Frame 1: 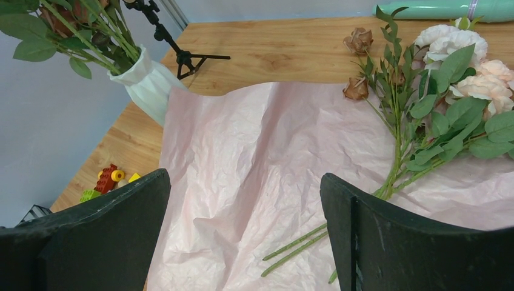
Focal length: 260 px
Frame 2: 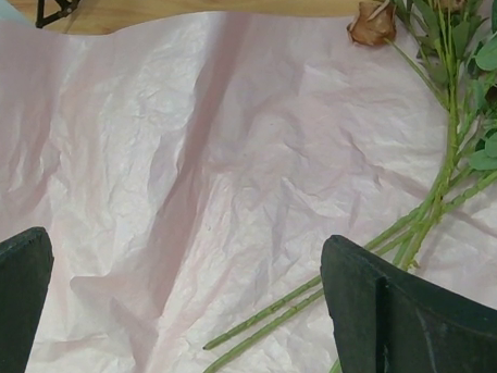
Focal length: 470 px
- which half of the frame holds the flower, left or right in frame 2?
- Right
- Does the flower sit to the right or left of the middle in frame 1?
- Right
